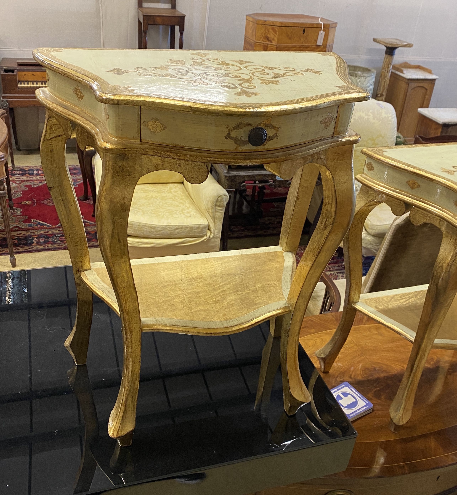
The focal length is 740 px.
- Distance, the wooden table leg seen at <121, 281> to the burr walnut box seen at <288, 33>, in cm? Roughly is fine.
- 228 cm
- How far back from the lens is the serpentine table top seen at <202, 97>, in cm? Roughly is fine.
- 109 cm
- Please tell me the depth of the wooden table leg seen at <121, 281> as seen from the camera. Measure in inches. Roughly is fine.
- 48 in
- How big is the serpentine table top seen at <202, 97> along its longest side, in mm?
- 505 mm
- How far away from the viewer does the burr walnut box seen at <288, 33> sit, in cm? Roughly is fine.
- 323 cm
